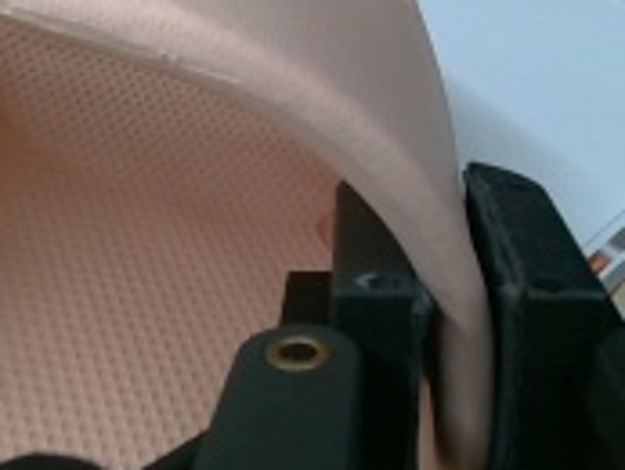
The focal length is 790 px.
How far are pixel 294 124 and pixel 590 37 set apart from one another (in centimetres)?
19.8

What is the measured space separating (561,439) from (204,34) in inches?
1.93

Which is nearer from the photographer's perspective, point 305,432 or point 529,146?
point 305,432

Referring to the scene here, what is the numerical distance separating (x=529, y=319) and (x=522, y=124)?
160 mm

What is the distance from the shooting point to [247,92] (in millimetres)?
69

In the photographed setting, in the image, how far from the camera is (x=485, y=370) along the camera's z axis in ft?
0.262

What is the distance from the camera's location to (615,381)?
2.46 inches

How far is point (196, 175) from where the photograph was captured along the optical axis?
15.0 cm

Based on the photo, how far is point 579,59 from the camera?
235 mm

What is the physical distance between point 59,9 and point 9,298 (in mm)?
77

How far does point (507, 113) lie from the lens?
0.224 metres

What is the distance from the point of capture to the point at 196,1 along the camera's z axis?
69 millimetres

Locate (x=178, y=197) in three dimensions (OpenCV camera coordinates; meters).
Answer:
(-0.025, -0.007, 0.151)

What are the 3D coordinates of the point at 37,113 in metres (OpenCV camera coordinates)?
(-0.049, -0.022, 0.142)

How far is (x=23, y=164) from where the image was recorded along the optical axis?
5.70 inches

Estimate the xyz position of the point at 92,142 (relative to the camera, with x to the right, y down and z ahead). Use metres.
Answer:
(-0.041, -0.017, 0.147)

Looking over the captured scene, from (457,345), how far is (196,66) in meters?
0.037

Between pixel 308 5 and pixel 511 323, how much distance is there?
0.037m

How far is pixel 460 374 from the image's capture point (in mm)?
80
